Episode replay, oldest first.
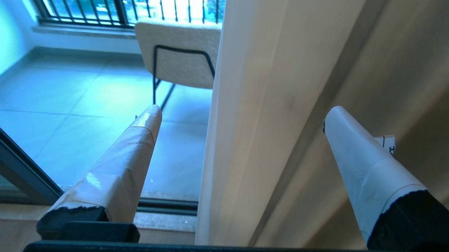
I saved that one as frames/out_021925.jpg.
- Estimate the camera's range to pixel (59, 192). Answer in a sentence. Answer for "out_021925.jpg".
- Along the camera's viewing axis, pixel (59, 192) is 1.30 m out.
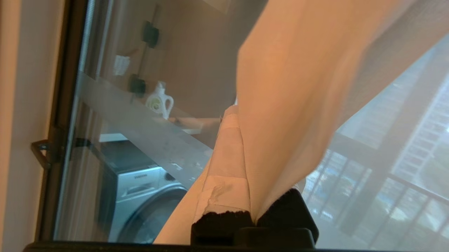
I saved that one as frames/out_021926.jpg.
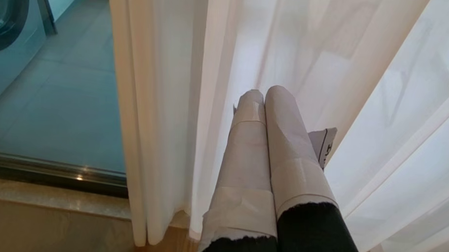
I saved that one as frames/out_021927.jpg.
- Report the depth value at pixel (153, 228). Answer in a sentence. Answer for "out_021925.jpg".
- The picture puts pixel (153, 228) at a depth of 1.21 m.
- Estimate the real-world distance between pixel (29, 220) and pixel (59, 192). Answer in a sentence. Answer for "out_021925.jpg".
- The segment joining pixel (29, 220) and pixel (59, 192) has a length of 0.18 m.
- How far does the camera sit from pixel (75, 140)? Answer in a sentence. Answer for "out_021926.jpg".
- Pixel (75, 140) sits 0.66 m from the camera.
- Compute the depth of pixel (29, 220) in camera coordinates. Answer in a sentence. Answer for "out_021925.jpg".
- From where the picture was taken, pixel (29, 220) is about 1.18 m away.
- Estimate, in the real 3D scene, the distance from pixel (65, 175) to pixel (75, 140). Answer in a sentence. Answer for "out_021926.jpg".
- Between pixel (65, 175) and pixel (75, 140), the distance is 0.12 m.
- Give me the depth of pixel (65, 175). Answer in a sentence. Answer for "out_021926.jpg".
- Pixel (65, 175) sits 0.68 m from the camera.
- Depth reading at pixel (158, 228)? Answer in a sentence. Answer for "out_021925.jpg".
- Pixel (158, 228) appears at a camera distance of 1.21 m.
